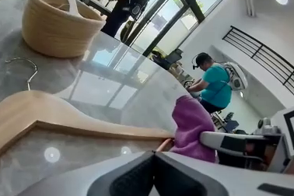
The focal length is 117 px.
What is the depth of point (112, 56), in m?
0.385
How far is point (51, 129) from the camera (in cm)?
10.6
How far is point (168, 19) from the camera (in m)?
3.385
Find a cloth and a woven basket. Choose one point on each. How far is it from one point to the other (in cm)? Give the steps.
Cloth: pixel (192, 126), depth ≈ 21.4 cm
Woven basket: pixel (62, 22), depth ≈ 14.0 cm
Offset across the image ≈ 27.5 cm
Depth offset = 21.4 - 14.0 = 7.4 cm
Distance = sqrt(offset across the image^2 + depth offset^2) = sqrt(27.5^2 + 7.4^2) = 28.5 cm
